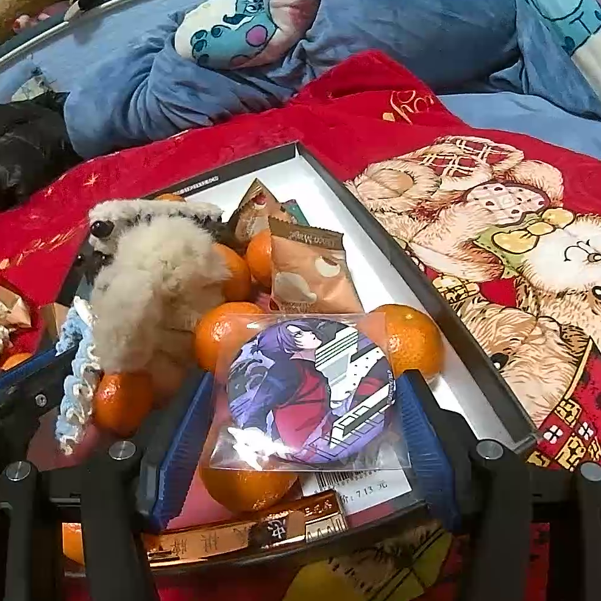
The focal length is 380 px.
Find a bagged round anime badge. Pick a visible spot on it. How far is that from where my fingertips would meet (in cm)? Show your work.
Where the fingertips would meet: at (307, 383), depth ≈ 12.9 cm
Bagged round anime badge: at (306, 395), depth ≈ 11.2 cm
Forward = object depth − fingertip depth = 11.2 − 12.9 = -1.7 cm
Right of the fingertips ≈ 0.0 cm
Down from the fingertips ≈ -0.1 cm
Distance = √(forward² + right² + down²) = √((-1.7)² + 0.0² + (-0.1)²) = 1.7 cm
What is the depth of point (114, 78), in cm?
60.2
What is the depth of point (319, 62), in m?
0.55
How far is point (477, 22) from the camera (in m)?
0.42
